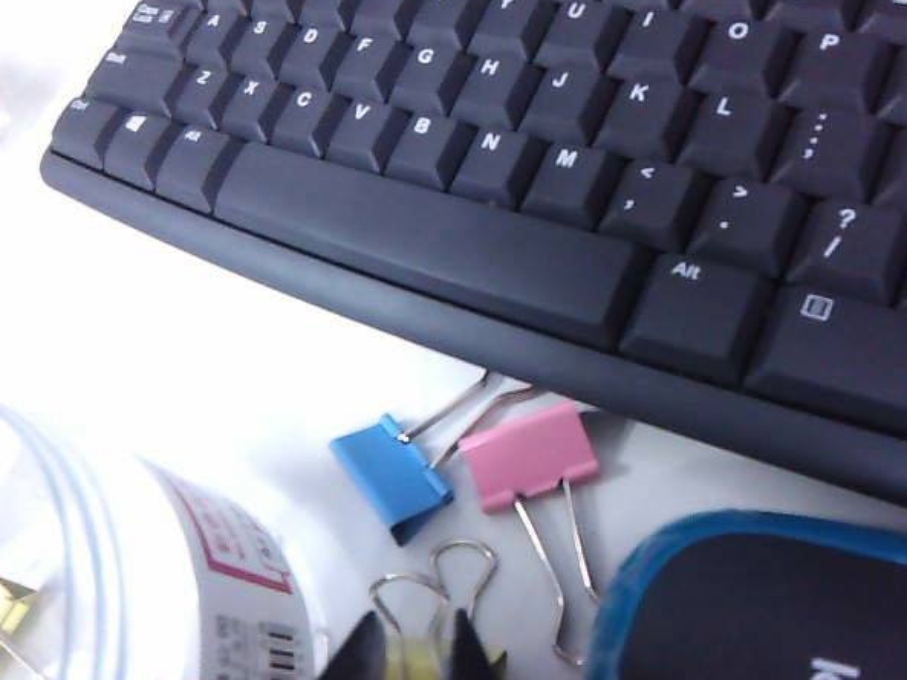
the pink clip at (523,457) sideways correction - right 0.6 in
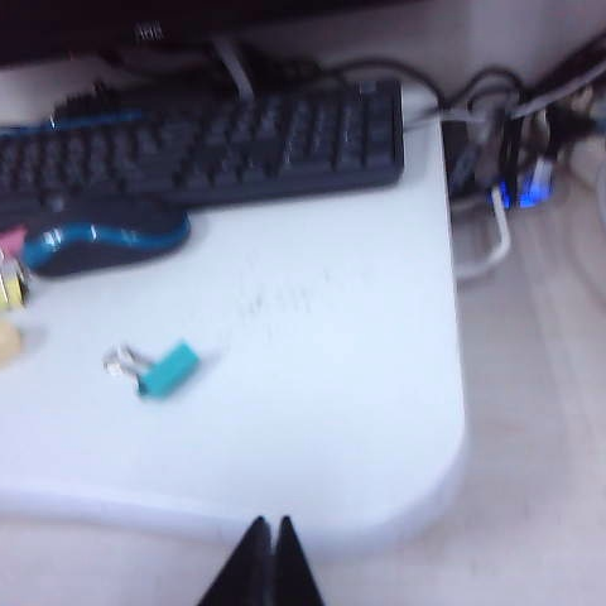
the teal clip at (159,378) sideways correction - left 2.5 in
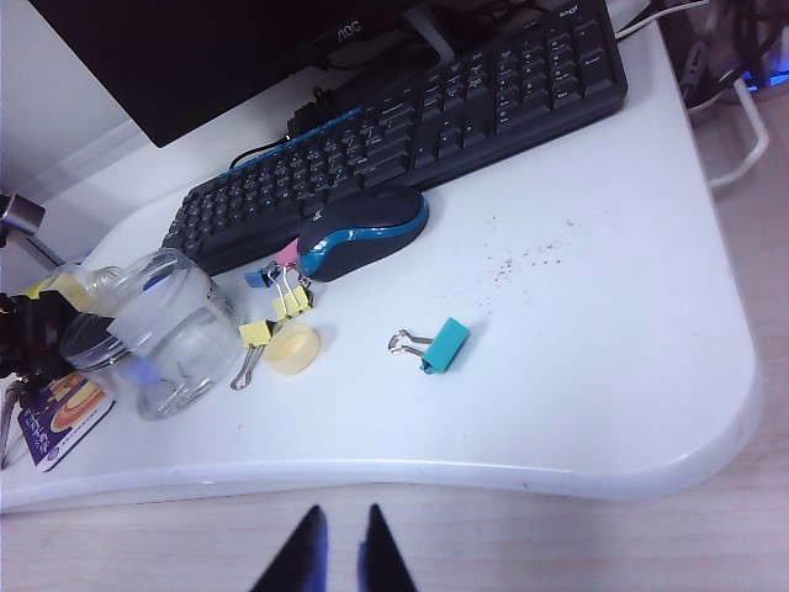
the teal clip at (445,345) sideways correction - right 1.0 in
